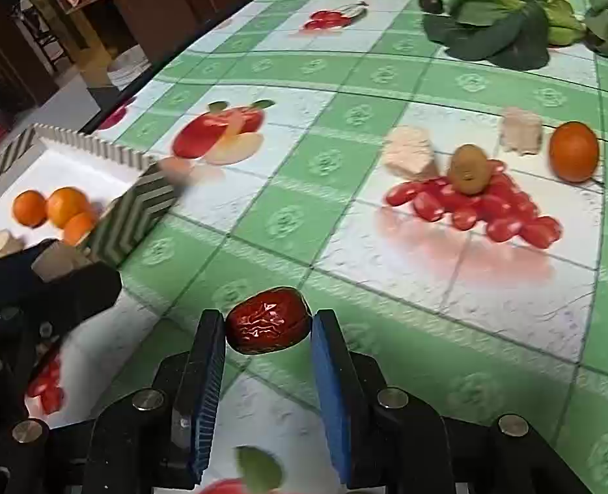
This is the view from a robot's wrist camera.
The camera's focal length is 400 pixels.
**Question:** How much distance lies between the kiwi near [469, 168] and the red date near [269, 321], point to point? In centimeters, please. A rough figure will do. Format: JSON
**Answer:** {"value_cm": 13}

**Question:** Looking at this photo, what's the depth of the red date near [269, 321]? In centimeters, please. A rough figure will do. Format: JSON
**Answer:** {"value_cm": 12}

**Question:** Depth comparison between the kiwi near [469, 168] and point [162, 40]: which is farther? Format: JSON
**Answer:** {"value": "point [162, 40]"}

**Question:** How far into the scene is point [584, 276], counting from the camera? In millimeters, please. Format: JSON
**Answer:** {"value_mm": 154}

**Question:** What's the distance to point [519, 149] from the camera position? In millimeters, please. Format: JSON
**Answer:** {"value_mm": 203}

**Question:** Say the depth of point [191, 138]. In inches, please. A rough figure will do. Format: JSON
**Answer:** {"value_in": 12}

